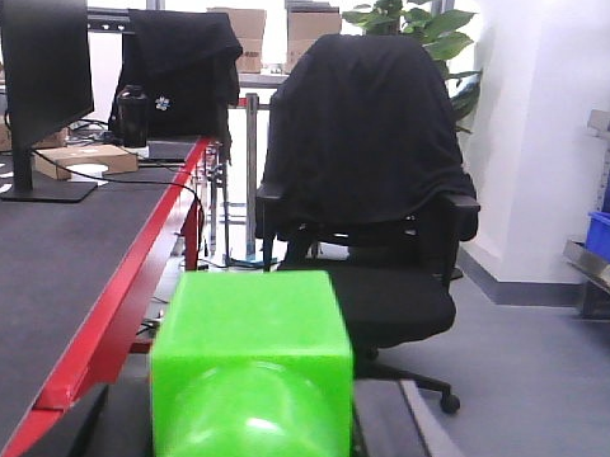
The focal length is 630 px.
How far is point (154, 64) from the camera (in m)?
2.052
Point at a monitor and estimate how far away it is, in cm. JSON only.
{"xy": [41, 78], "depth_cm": 127.6}
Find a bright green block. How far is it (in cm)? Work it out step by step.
Location: (249, 337)
Edges: (151, 422), (352, 425)
Size in pixels = sqrt((352 - 151)**2 + (425 - 422)**2) = 201 px
True size ~ 2.9 cm
Depth = focal length * true size / size in pixels = 630 * 2.9 / 201 = 9.1 cm
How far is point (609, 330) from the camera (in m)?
2.544
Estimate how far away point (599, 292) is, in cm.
266.8
